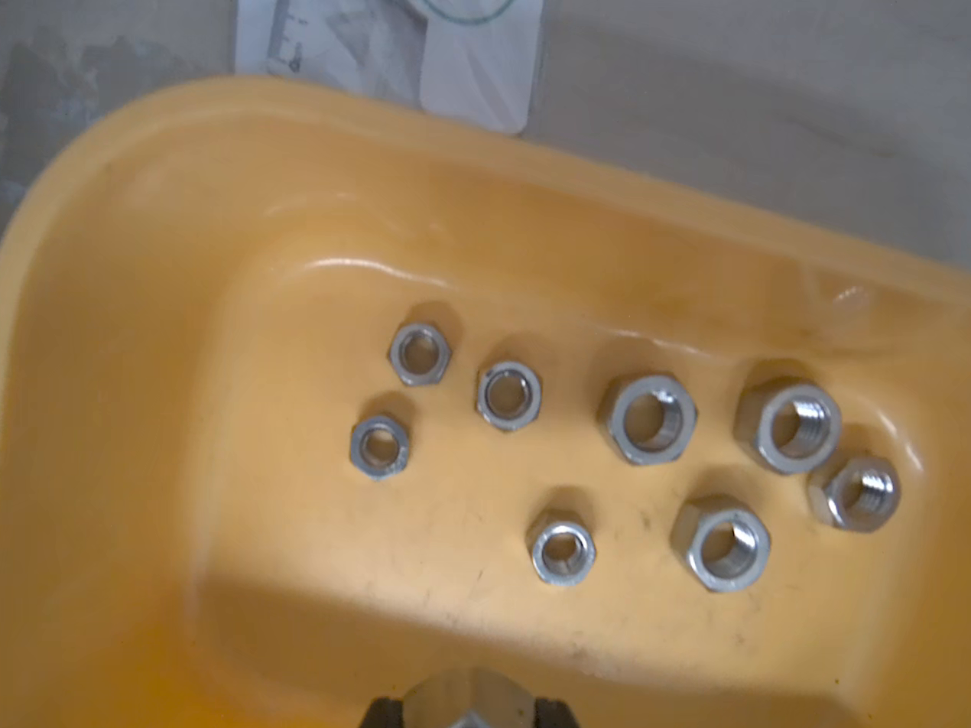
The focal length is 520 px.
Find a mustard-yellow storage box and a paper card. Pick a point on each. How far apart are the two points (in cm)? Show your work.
Mustard-yellow storage box: pixel (101, 544), depth ≈ 12.4 cm
Paper card: pixel (397, 50), depth ≈ 13.9 cm
Offset across the image ≈ 14.0 cm
Depth offset = 13.9 - 12.4 = 1.5 cm
Straight-line distance = √(offset across the image² + depth offset²) = √(14.0² + 1.5²) = 14.1 cm
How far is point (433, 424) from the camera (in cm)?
15.9
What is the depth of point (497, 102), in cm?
14.2
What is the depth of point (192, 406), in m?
0.147
